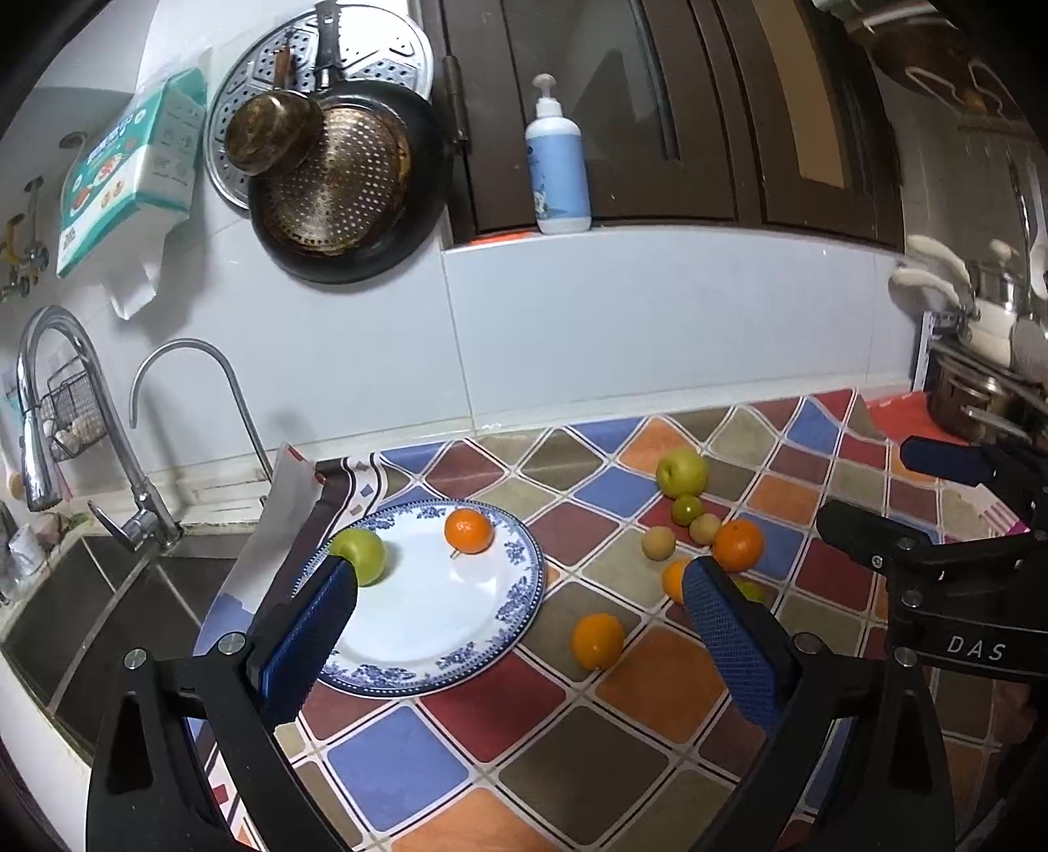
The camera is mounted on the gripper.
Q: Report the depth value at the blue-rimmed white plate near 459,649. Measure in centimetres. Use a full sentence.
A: In this image, the depth of the blue-rimmed white plate near 459,649 is roughly 24.3 centimetres.
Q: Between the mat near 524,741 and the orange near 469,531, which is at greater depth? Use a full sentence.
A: Between the orange near 469,531 and the mat near 524,741, the one that lies farther from the camera is the orange.
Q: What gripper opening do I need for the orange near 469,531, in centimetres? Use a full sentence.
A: The orange near 469,531 has a width of 4.2 centimetres.
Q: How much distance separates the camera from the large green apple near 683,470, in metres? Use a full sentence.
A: From the viewpoint of this photo, the large green apple near 683,470 is 0.341 metres away.
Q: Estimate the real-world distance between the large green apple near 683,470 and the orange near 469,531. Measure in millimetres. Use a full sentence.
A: The actual distance between the large green apple near 683,470 and the orange near 469,531 is close to 195 millimetres.
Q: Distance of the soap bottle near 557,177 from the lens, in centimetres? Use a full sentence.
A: Along the camera's viewing axis, the soap bottle near 557,177 is 34.4 centimetres out.
